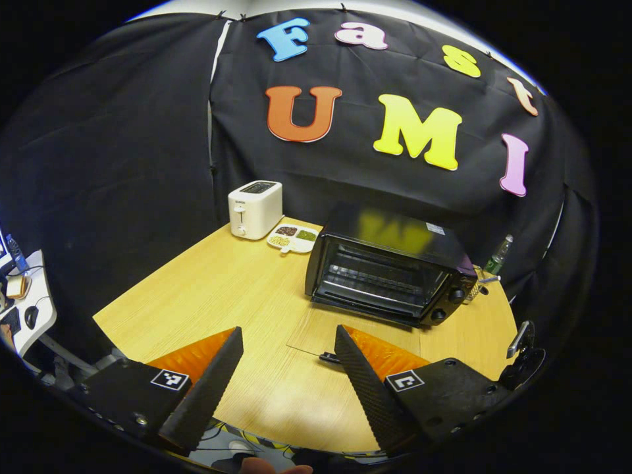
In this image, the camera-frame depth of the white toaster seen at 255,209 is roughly 58 centimetres.
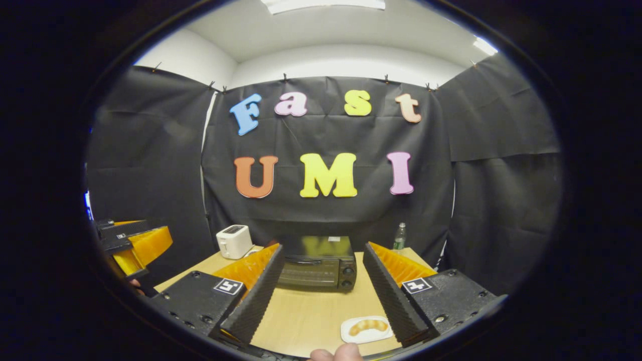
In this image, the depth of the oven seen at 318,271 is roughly 47 centimetres.
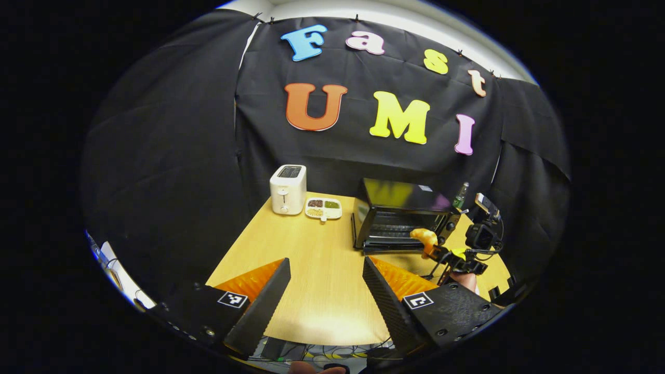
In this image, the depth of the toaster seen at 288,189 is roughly 56 centimetres.
